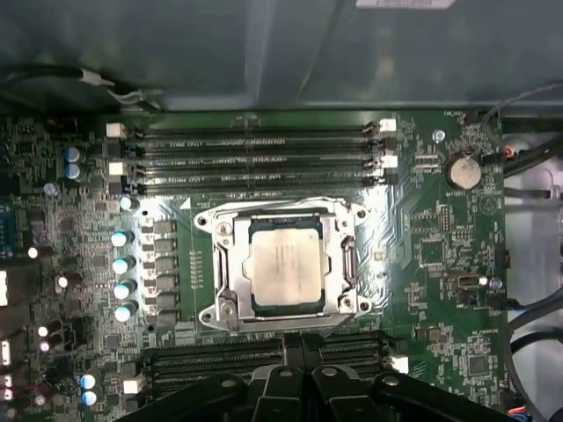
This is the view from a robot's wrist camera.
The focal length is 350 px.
viewer distance to point 353,331 - 212 mm.
point 417,18 depth from viewpoint - 114 mm.
estimated depth of point 172,339 - 200 mm.
sensor-to-point 397,159 distance - 213 mm.
point 283,111 camera distance - 204 mm.
spatial distance point 283,111 to point 172,339 - 147 mm.
point 353,331 / point 417,18 distance - 168 mm.
point 32,342 distance from lens - 191 mm.
